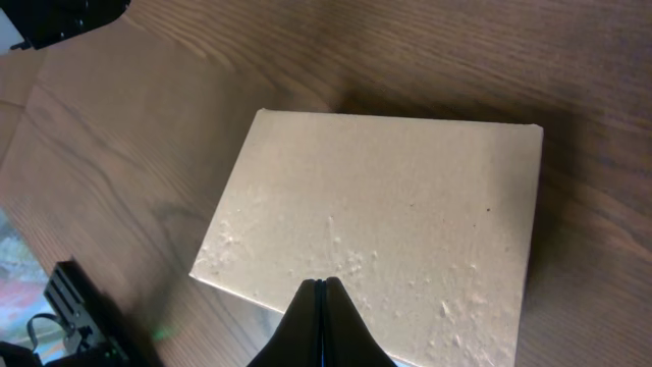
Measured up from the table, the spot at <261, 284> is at 12.3 cm.
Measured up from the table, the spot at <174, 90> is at 0.0 cm.
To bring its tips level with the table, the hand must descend 21.6 cm.
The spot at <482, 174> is 11.0 cm above the table.
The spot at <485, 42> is 0.0 cm above the table.
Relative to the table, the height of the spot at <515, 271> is 12.6 cm.
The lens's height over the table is 30.3 cm.
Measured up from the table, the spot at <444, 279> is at 12.5 cm.
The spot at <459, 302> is 12.8 cm above the table.
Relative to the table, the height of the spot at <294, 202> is 11.2 cm.
